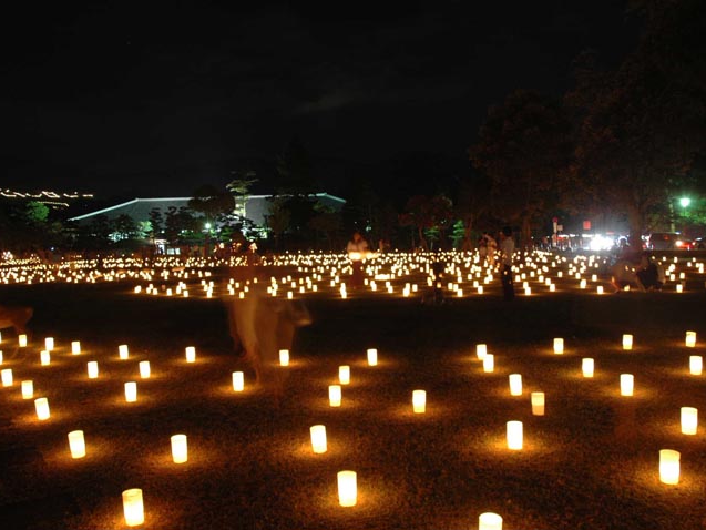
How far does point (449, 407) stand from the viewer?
6545 mm

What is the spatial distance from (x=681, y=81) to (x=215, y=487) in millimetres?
12614

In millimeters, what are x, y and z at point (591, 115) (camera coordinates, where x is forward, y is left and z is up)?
(25138, -8779, 5495)

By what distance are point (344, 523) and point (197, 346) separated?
6.76 m

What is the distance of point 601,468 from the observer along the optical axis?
16.0ft

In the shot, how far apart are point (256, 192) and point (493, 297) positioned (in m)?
61.8

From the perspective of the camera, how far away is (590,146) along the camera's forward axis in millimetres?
25689

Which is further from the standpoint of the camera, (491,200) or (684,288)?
(491,200)

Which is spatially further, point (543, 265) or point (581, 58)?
point (543, 265)

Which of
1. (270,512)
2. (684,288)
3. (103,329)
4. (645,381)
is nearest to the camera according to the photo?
(270,512)

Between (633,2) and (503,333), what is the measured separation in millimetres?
9034

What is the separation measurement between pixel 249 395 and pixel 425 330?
4.82 meters

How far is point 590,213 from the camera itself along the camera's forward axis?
46994 millimetres

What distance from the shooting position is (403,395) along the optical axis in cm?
705

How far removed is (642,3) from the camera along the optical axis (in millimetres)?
15145

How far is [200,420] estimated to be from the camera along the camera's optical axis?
6.33 m

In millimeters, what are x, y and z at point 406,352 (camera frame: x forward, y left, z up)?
(9530, -748, -1225)

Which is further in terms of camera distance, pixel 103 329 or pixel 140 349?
pixel 103 329

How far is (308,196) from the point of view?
65.8 meters

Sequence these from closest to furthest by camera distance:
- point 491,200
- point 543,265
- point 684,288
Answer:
point 684,288
point 543,265
point 491,200

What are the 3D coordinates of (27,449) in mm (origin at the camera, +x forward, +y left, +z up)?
(5565, 2716, -1539)

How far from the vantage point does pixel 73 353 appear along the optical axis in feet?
33.4

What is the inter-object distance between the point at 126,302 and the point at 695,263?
2247 cm
